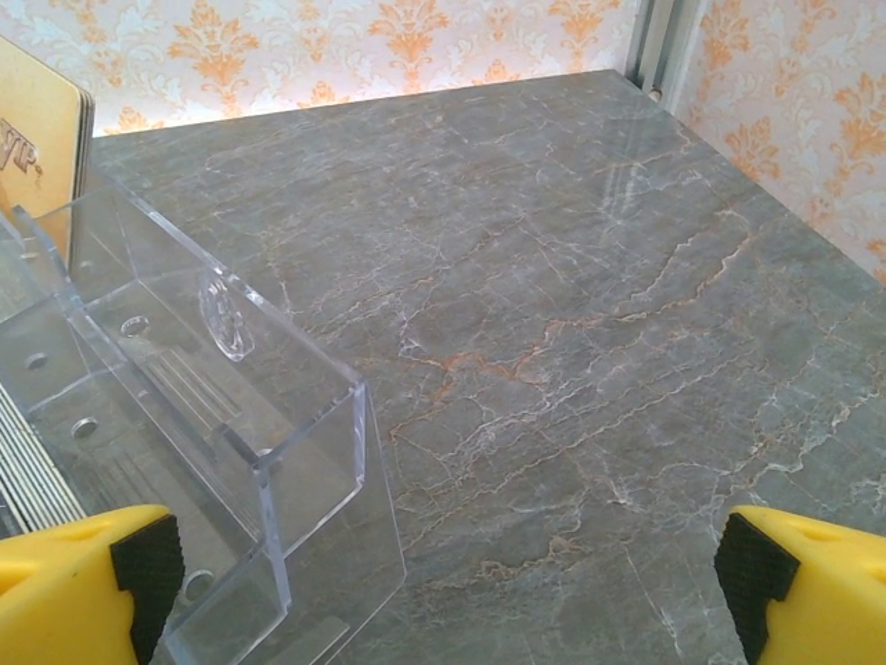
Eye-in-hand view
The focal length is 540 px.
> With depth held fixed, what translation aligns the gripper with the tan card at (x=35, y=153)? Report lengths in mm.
115 mm to the left, 51 mm up
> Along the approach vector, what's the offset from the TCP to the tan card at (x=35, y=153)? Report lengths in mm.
Approx. 86 mm
